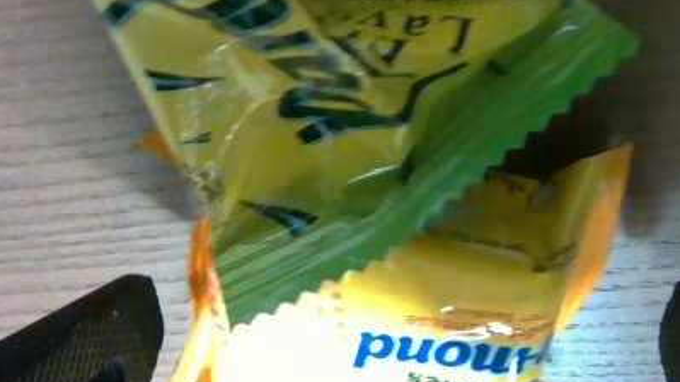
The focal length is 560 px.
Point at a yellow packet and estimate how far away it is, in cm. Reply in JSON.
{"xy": [414, 340], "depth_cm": 8.5}
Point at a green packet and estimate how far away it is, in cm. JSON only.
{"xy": [346, 77], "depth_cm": 5.4}
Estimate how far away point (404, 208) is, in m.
0.066
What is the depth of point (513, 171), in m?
0.102
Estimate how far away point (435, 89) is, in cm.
6.1
